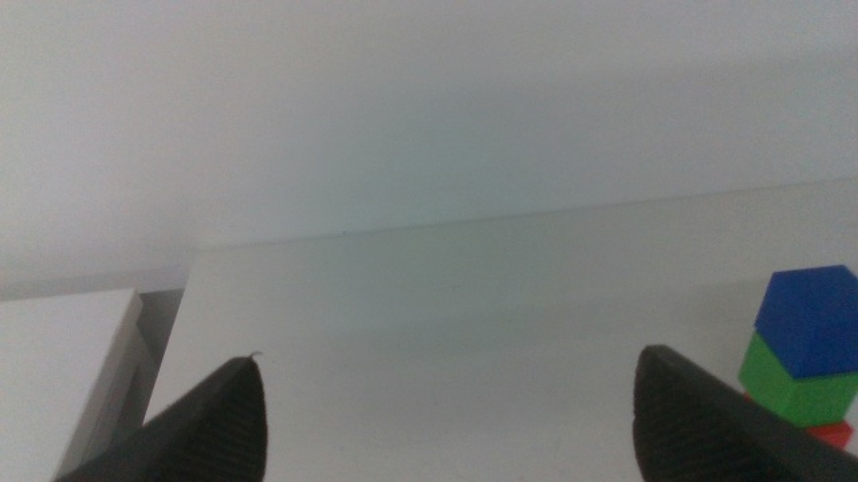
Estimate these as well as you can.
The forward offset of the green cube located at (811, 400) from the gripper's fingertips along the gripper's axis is 235mm.
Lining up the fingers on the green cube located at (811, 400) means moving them 247mm to the right and 168mm down.
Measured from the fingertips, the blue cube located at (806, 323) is 337mm away.
